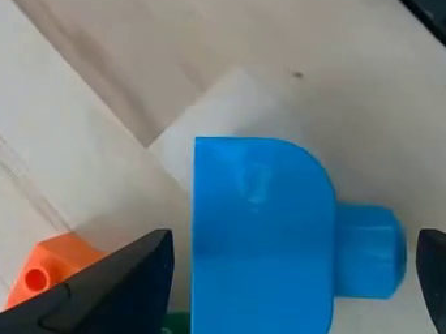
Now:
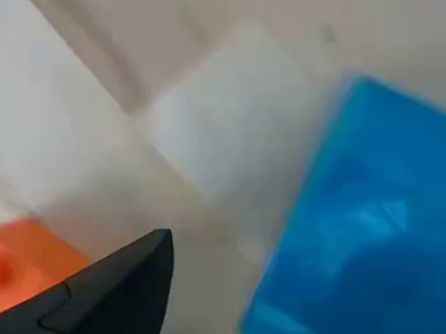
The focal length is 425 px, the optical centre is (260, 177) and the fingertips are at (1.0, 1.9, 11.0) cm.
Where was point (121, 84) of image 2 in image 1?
[137, 121]
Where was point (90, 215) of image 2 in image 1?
[115, 227]
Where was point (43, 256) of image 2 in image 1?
[82, 261]
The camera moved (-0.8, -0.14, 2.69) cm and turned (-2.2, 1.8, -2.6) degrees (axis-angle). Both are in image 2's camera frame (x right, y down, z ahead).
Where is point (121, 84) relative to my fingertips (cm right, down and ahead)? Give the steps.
Same point in image 1: (137, 121)
Lens distortion: small
Corrected for the turn = (137, 121) rotated by (2.2, -1.8, 2.6) degrees = (125, 98)
Disparity in y = 98 - 84 = 14 px
Pixels from centre = 98 - 177 = -79 px
Depth = (focal length · move down - pixels from centre · move ahead) / disparity = (425 · (-0.14) - (-79) · 2.69) / 14 = (-59.5 - (-212.51)) / 14 = 153.01 / 14 = 10.9 cm
Right of the camera = (x - centre x) · depth / focal length = (121 - 260) · 10.9 / 425 = -3.6 cm
Down from the camera = (y - centre y) · depth / focal length = (84 - 177) · 10.9 / 425 = -2.4 cm
Offset = (right, down, depth) - fingertips = (-3.6, -2.4, 10.9) - (1.0, 1.9, 11.0) = (-4.6, -4.3, -0.1) cm
Between the fingers? no
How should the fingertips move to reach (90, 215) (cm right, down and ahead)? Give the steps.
Same point in image 1: (115, 227)
Lens distortion: small
Corrected for the turn = (115, 227) rotated by (2.2, -1.8, 2.6) degrees = (99, 204)
Disparity in y = 204 - 215 = -11 px
Pixels from centre = 204 - 177 = 27 px
Depth = (focal length · move down - pixels from centre · move ahead) / disparity = (425 · (-0.14) - 27 · 2.69) / (-11) = (-59.5 - 72.63) / (-11) = -132.13 / (-11) = 12.0 cm
Right of the camera = (x - centre x) · depth / focal length = (90 - 260) · 12.0 / 425 = -4.8 cm
Down from the camera = (y - centre y) · depth / focal length = (215 - 177) · 12.0 / 425 = 1.1 cm
Offset = (right, down, depth) - fingertips = (-4.8, 1.1, 12.0) - (1.0, 1.9, 11.0) = (-5.8, -0.8, 1.0) cm
Between the fingers? no
